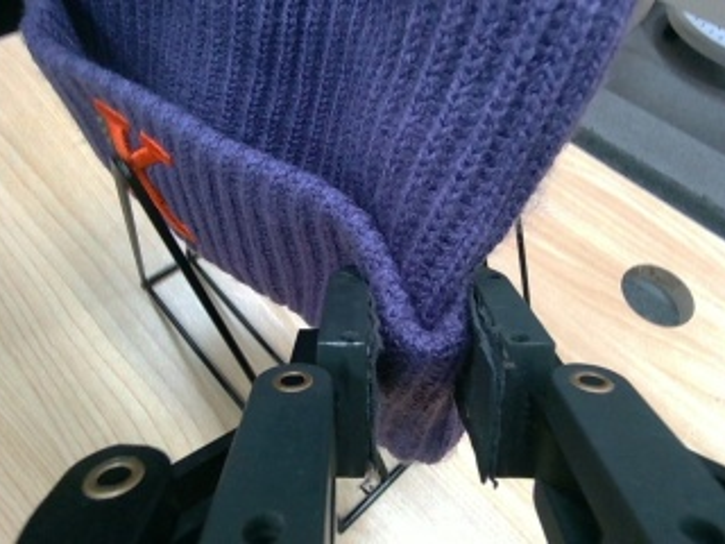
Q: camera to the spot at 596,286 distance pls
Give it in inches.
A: 13.1 in
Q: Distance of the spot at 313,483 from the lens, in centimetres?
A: 5.0 cm
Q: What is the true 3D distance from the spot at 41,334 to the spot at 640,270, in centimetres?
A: 39.4 cm
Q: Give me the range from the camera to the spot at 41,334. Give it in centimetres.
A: 29.5 cm
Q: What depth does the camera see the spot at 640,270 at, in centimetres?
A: 34.6 cm
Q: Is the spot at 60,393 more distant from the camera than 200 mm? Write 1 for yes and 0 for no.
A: 1
